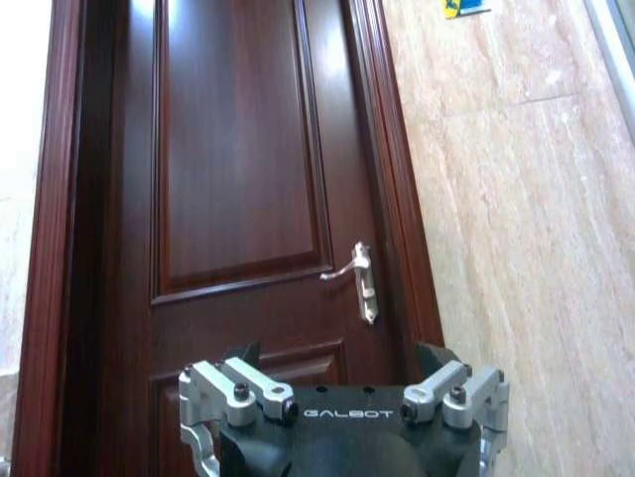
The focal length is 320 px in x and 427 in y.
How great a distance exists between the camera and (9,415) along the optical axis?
23.54 inches

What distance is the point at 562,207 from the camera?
68.2 cm

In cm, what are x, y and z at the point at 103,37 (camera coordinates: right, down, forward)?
(-61.0, -41.6, 87.7)

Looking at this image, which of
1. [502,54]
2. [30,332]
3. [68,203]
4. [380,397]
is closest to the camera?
[380,397]

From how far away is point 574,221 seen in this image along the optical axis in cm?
67.4

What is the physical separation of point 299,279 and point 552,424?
21.12 inches

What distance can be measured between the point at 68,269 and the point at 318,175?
0.57m

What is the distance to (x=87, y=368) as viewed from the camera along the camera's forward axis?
685 mm

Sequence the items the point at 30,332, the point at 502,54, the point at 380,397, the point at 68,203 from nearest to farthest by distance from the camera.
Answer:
the point at 380,397 → the point at 30,332 → the point at 68,203 → the point at 502,54

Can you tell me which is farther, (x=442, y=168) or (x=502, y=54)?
(x=502, y=54)

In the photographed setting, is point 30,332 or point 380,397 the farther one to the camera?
point 30,332

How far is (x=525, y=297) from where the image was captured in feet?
2.11

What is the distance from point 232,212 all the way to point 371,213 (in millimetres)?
344

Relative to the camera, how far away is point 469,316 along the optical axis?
638 mm

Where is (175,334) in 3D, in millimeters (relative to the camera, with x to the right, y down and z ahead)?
(-346, 162, 737)

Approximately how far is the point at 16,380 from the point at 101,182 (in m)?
0.36

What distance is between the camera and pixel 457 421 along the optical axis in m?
0.12

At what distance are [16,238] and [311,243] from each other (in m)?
0.65

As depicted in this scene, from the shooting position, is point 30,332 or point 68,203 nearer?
point 30,332

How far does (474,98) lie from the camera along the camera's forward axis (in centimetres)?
74.9

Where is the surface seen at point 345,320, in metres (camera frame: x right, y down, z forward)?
(0.046, 0.136, 0.734)

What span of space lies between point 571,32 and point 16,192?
134.2 centimetres

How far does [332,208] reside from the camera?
31.38 inches
